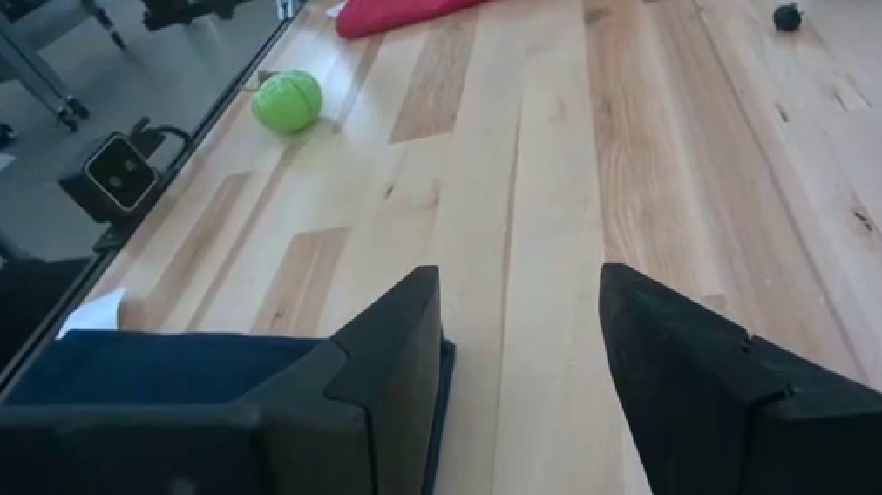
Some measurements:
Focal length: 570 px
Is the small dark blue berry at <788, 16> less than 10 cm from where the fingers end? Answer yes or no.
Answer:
no
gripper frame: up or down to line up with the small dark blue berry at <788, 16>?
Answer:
up
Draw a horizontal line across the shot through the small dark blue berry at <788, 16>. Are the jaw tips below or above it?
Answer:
below
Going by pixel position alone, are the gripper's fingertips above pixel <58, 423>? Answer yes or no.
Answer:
yes
